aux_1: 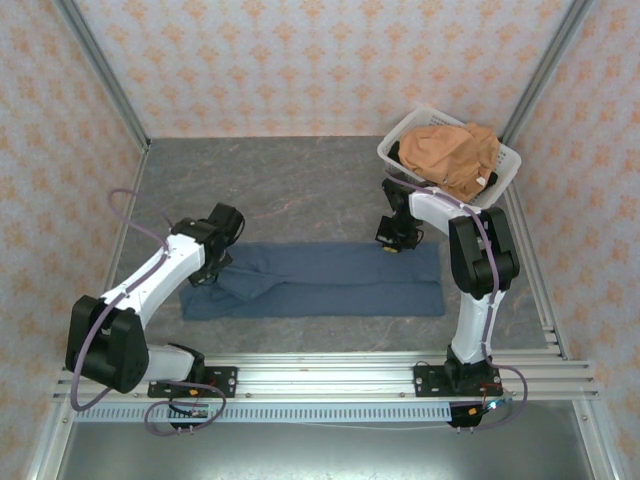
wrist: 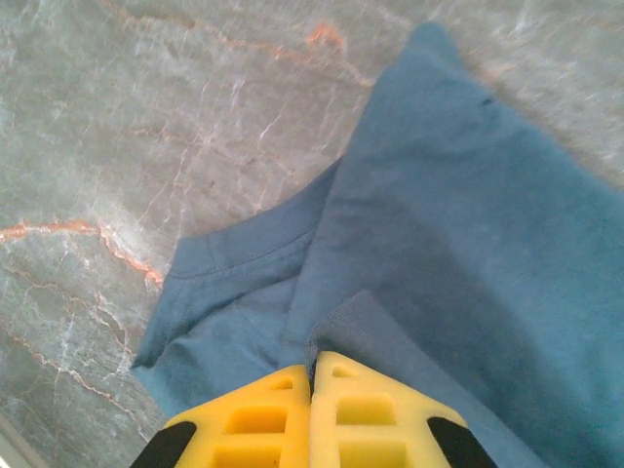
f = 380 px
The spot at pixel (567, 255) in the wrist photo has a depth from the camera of seventeen centimetres.
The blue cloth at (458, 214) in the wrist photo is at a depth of seventeen centimetres.
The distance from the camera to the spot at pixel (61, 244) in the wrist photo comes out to twenty-one centimetres.
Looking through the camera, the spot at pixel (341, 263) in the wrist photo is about eighteen centimetres away.
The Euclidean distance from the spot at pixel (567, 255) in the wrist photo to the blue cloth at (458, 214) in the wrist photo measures five centimetres.
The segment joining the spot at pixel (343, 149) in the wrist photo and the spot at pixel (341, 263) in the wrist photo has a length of five centimetres.
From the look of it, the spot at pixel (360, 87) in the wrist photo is eighteen centimetres from the camera.
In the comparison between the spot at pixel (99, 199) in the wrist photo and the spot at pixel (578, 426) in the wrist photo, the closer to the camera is the spot at pixel (578, 426) in the wrist photo.
